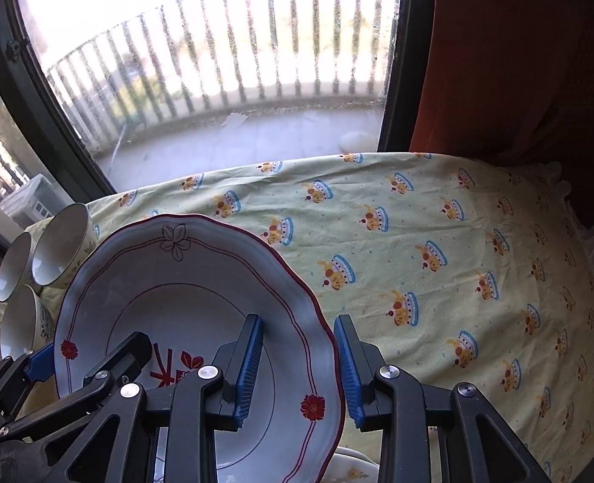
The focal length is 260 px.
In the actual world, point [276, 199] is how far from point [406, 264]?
0.177 metres.

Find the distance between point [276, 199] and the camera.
0.330 metres.

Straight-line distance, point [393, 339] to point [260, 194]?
0.235 metres.

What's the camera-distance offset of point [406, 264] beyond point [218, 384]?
0.205 metres.

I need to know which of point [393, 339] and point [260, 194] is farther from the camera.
Point [260, 194].

